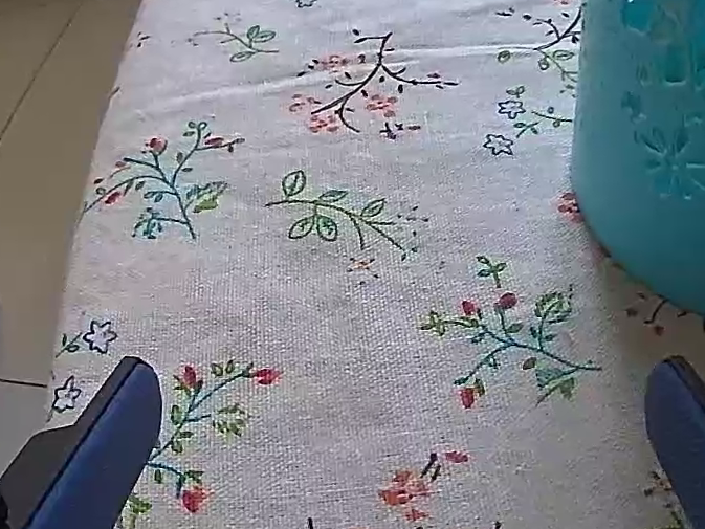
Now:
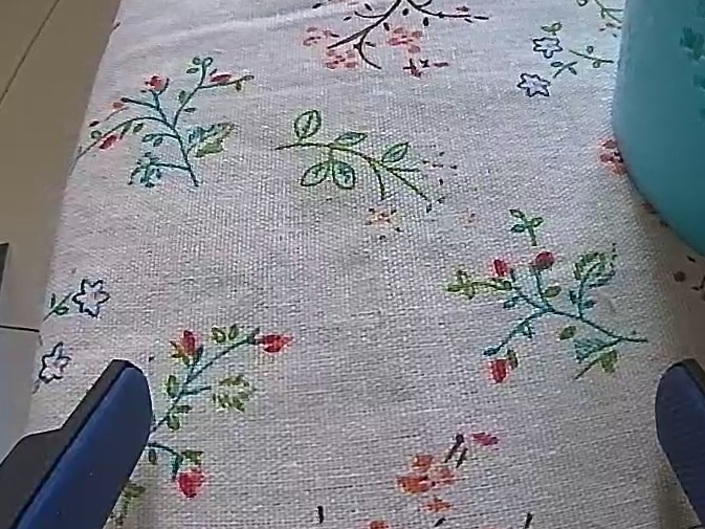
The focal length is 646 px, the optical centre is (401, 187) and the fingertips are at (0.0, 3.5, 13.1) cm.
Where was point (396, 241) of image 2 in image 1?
[374, 286]
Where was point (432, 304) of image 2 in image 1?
[407, 340]
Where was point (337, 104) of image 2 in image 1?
[321, 164]
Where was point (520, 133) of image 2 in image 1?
[486, 188]
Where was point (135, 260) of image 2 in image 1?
[139, 303]
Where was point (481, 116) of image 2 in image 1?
[451, 174]
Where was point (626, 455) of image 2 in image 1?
[585, 470]
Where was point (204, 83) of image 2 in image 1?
[199, 145]
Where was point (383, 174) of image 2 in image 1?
[363, 227]
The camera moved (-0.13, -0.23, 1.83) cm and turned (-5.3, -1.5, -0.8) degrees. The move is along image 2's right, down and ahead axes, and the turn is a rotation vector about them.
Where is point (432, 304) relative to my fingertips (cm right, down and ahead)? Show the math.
In image 1: (407, 340)
Lens distortion: too large to triangulate
Depth ≈ 13.7 cm
Right of the camera = (x - centre x) × depth / focal length = (432 - 401) × 13.7 / 646 = 0.7 cm
Down from the camera = (y - centre y) × depth / focal length = (304 - 187) × 13.7 / 646 = 2.5 cm
Offset = (right, down, depth) - fingertips = (0.7, 2.5, 13.7) - (0.0, 3.5, 13.1) = (0.7, -1.0, 0.6) cm
Would closing now pinch that exact spot? maybe
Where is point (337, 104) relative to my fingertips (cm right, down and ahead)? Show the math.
In image 1: (321, 164)
Lens distortion: small
Without the rotation = (321, 164) rotated by (5.3, 1.5, 0.8) degrees = (338, 103)
Shift in x = 338 - 337 = 1 px, too small to triangulate
Depth ≈ 17.1 cm
Right of the camera = (x - centre x) × depth / focal length = (337 - 401) × 17.1 / 646 = -1.7 cm
Down from the camera = (y - centre y) × depth / focal length = (104 - 187) × 17.1 / 646 = -2.2 cm
Offset = (right, down, depth) - fingertips = (-1.7, -2.2, 17.1) - (0.0, 3.5, 13.1) = (-1.7, -5.7, 4.0) cm
Would closing now pinch that exact spot? no
